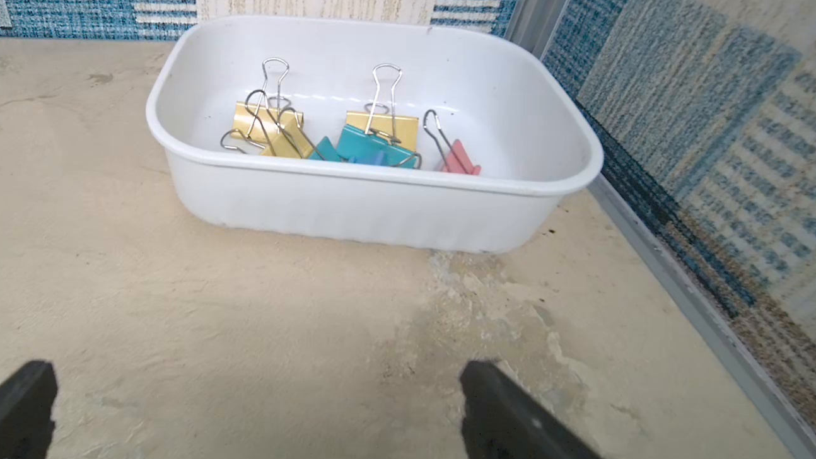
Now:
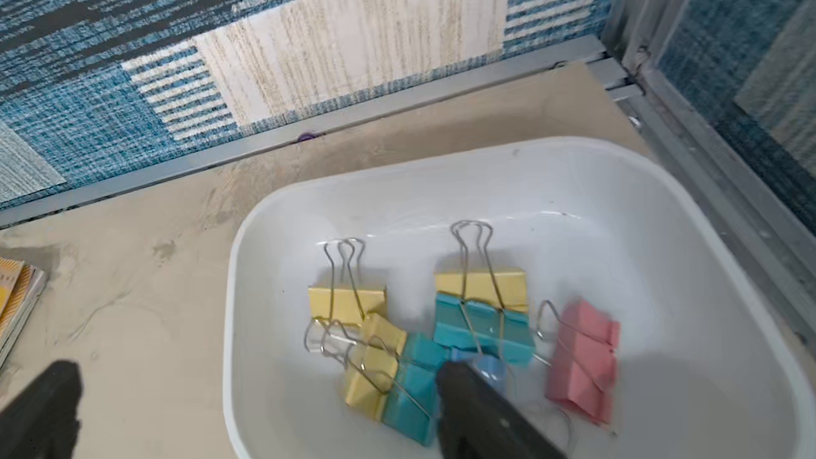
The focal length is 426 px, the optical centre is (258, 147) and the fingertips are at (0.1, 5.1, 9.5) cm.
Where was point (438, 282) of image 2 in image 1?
[347, 119]
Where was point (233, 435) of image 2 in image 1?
[150, 118]
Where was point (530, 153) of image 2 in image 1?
[440, 35]
